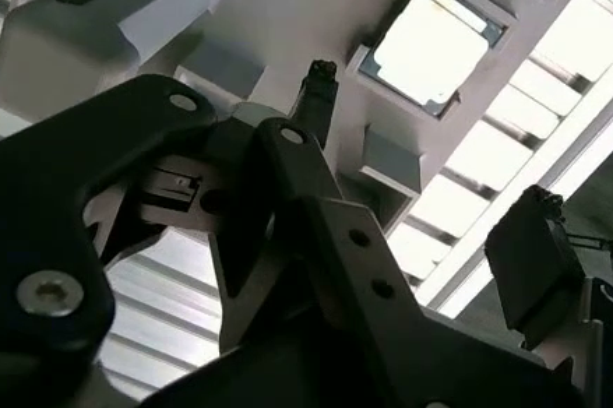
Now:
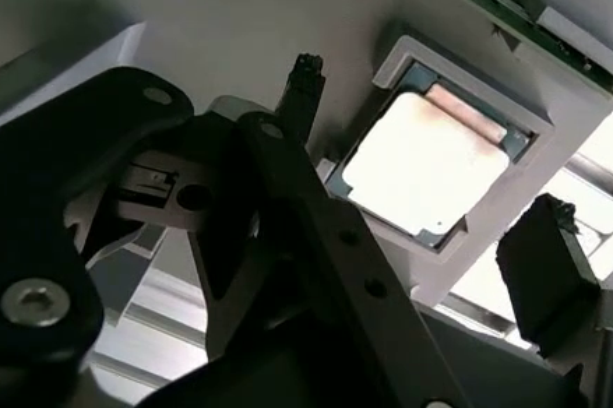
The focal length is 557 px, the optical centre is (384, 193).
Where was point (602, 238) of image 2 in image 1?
[560, 119]
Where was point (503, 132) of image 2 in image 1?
[484, 24]
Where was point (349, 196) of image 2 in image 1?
[378, 73]
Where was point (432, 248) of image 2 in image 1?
[435, 116]
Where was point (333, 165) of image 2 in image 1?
[367, 50]
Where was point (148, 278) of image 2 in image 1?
hidden
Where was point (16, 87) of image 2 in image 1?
out of view
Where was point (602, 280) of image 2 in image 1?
[561, 153]
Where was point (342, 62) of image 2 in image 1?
out of view
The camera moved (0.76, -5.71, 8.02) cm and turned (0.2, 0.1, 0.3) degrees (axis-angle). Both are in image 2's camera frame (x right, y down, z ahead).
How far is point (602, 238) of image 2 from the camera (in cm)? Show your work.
In image 1: (560, 119)
Lens distortion: small
With the camera's turn undone = (560, 119) rotated by (-0.2, -0.1, -0.3) degrees = (558, 120)
Shift in y = 120 − 238 = -118 px
Pixels from centre = 120 − 193 = -73 px
Depth = (focal length × move down − pixels from centre × move ahead) / shift = (557 × (-5.71) − (-73) × 8.02) / (-118) = (-3180.47 − (-585.46)) / (-118) = -2595.01 / (-118) = 22.0 cm
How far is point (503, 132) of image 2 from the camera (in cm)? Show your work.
In image 1: (484, 24)
Lens distortion: small
With the camera's turn undone = (484, 24) rotated by (-0.2, -0.1, -0.3) degrees = (482, 26)
Shift in y = 26 − 132 = -106 px
Pixels from centre = 26 − 193 = -167 px
Depth = (focal length × move down − pixels from centre × move ahead) / shift = (557 × (-5.71) − (-167) × 8.02) / (-106) = (-3180.47 − (-1339.34)) / (-106) = -1841.13 / (-106) = 17.4 cm
